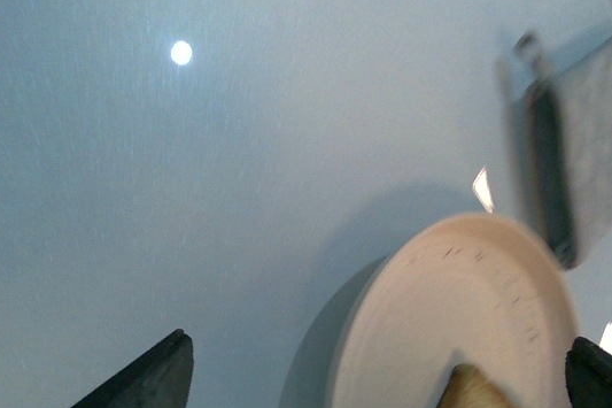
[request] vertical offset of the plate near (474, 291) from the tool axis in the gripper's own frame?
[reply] Shift 0.102 m down.
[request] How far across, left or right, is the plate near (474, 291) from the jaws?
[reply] 0.083 m to the right, approximately.
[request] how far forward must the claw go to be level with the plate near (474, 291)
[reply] About 0.168 m.
